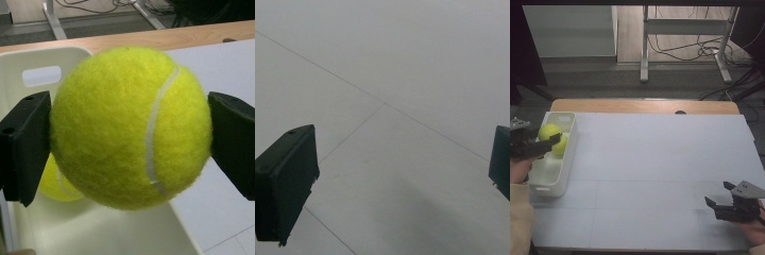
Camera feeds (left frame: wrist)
<question>Quick one: is the yellow-green tennis ball at (130, 124) under 3 cm wide?</question>
<answer>no</answer>
<question>How far off is the slot handle at (42, 76) from whoever took this picture? Tell me briefly.</question>
<answer>33.8 cm.</answer>
